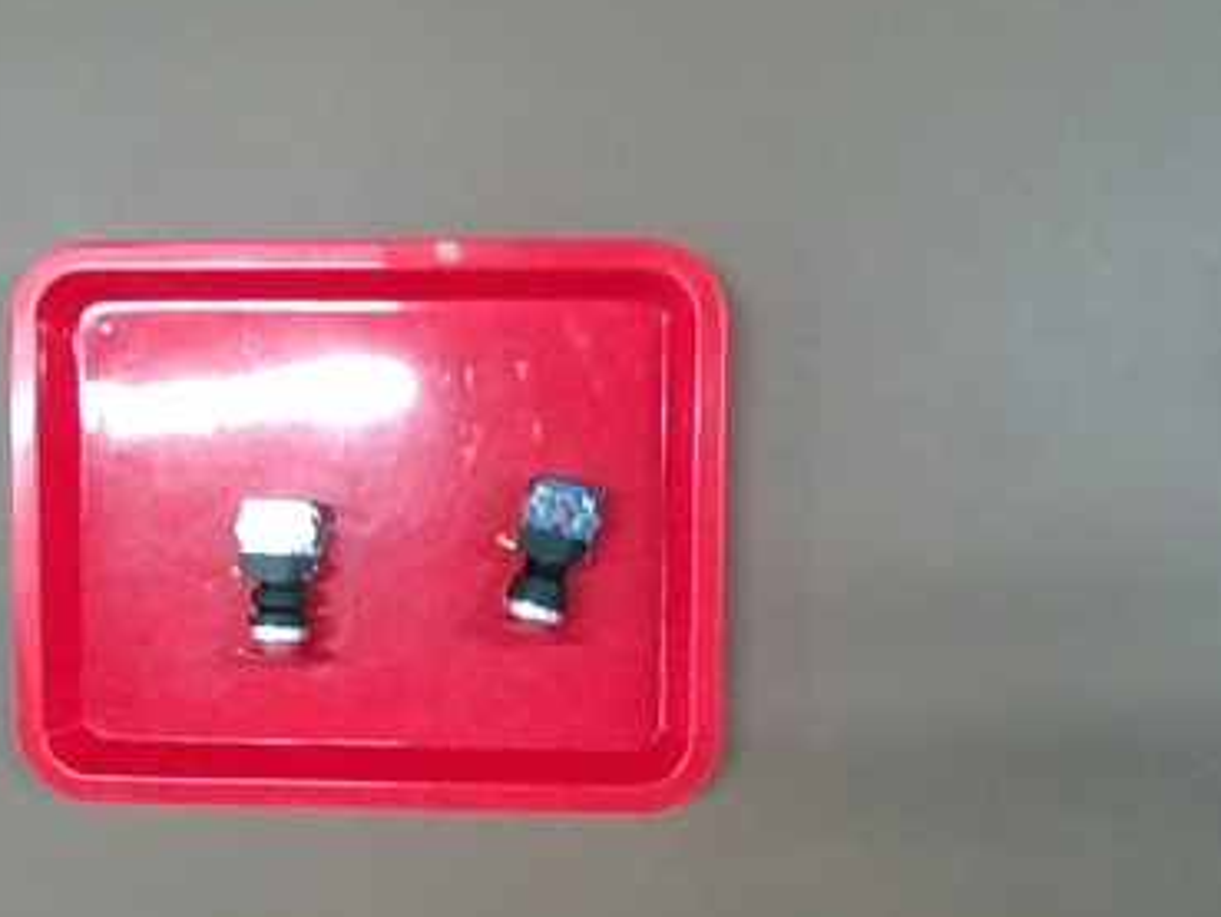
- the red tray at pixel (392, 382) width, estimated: 13.0 inches
